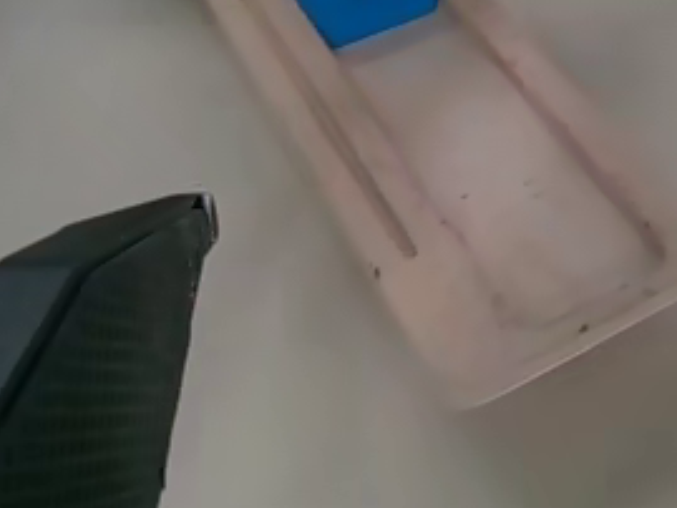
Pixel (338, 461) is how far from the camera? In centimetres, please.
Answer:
20.2 cm
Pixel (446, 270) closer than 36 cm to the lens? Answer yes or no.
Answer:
yes
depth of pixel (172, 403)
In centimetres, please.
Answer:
9.5 cm
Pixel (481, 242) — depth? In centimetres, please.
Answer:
20.6 cm
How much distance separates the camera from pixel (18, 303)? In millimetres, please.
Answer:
76 mm
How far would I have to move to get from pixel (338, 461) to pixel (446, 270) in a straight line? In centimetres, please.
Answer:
4.3 cm
